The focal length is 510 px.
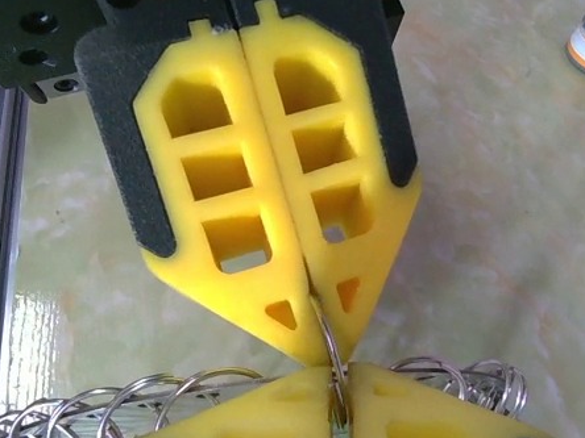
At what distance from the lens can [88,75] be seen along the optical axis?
0.08m

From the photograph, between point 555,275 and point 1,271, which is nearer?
point 1,271

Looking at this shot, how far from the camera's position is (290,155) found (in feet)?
0.29

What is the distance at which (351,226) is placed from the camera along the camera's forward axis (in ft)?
0.33

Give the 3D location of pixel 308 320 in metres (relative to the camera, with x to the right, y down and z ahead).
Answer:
(0.003, 0.018, 0.091)

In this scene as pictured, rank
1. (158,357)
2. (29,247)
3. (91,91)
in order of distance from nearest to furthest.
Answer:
(91,91) → (158,357) → (29,247)

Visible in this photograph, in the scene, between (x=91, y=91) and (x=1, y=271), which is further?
(x=1, y=271)

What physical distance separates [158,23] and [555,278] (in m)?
0.28

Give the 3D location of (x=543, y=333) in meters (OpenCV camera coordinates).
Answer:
(0.138, 0.063, 0.275)

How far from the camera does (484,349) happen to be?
268 millimetres

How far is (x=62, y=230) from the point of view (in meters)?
0.28

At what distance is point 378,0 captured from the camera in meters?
0.09

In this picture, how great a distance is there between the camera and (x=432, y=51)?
386mm

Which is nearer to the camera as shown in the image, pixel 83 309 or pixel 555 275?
pixel 83 309

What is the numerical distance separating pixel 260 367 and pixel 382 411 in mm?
188

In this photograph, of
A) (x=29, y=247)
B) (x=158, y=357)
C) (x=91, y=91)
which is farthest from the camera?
(x=29, y=247)

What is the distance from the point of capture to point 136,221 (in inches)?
3.36

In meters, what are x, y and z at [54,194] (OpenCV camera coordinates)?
(-0.130, -0.014, 0.290)

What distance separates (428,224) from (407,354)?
3.20 inches

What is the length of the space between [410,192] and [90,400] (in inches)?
7.97

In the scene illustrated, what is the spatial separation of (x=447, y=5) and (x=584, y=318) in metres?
0.28

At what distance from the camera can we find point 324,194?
91 mm

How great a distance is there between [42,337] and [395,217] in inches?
8.51
